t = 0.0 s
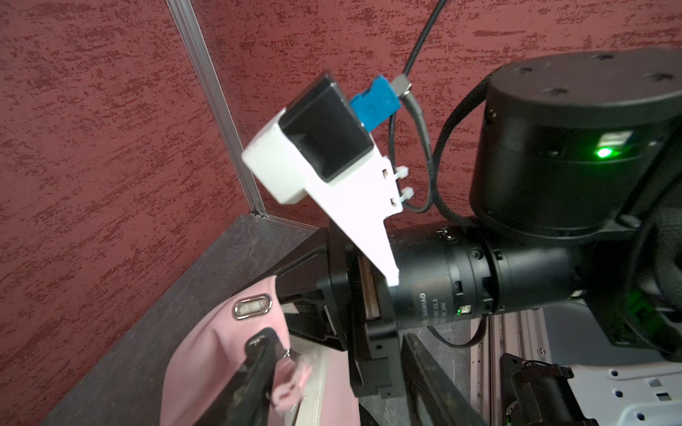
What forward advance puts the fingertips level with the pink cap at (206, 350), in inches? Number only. 0.9
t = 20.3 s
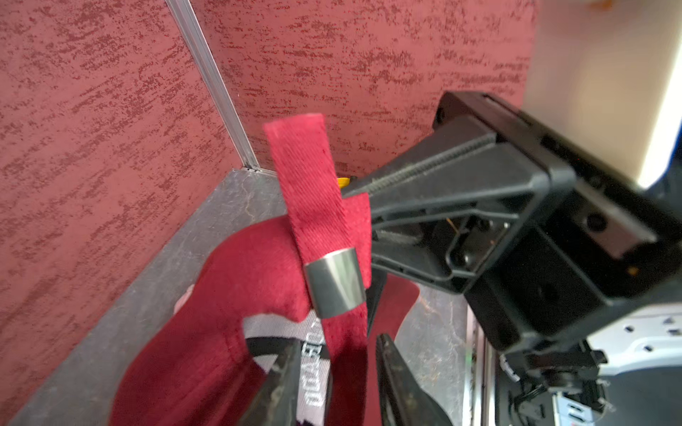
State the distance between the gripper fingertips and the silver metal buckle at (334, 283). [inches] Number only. 1.3
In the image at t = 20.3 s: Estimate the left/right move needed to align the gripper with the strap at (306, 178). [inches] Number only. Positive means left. +0.4
